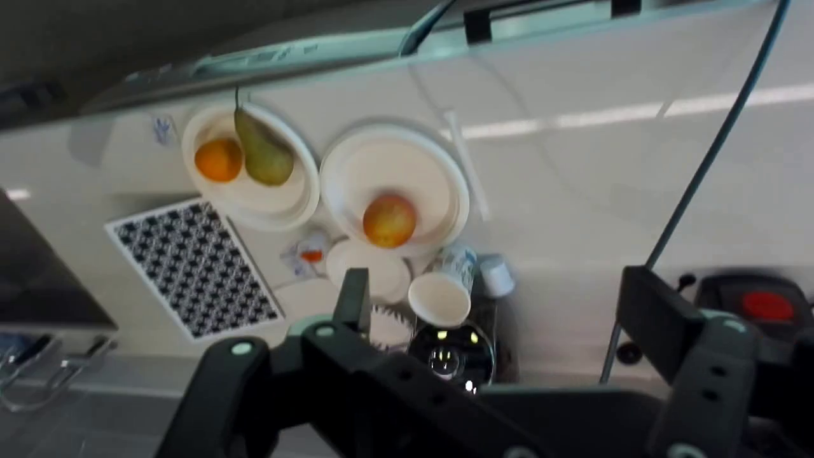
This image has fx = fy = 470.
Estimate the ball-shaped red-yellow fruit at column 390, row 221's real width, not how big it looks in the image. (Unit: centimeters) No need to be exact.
Around 8 centimeters across.
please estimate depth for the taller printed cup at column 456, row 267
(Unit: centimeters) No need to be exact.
Close to 65 centimeters.
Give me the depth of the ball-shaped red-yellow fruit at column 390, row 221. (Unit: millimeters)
Roughly 660 millimeters.
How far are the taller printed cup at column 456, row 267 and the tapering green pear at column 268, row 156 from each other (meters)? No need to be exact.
Approximately 0.32 meters.
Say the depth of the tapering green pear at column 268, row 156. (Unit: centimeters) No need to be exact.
68 centimeters or so.
